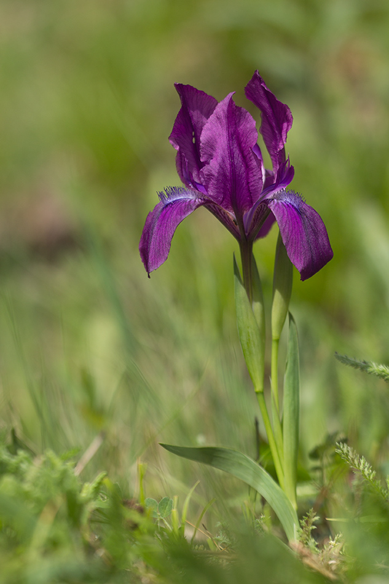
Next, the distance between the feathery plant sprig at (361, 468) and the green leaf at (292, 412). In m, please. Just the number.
0.029
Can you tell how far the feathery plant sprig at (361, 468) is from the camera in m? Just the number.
0.207
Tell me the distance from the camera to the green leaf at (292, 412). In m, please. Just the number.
0.227
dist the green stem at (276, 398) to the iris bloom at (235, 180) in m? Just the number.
0.070
